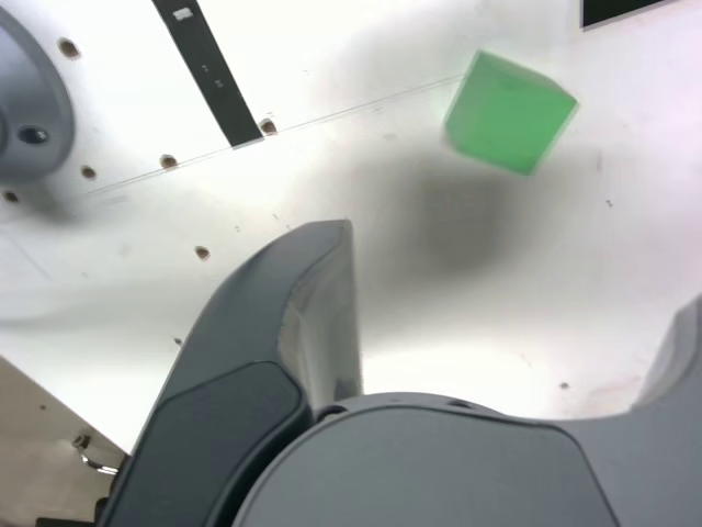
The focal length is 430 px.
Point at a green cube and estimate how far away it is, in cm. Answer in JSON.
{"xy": [509, 112], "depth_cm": 18.9}
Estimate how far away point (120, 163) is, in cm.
25.1
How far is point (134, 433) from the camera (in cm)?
44.3
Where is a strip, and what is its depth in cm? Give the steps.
Position in the image: (208, 73)
Edges: (193, 76), (224, 60)
Size in the image = √((224 - 193)² + (76 - 60)²) = 35 px
True size ≈ 1.9 cm
Depth = focal length × true size / size in the image = 430 × 1.9 / 35 = 23.3 cm
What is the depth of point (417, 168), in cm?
25.1
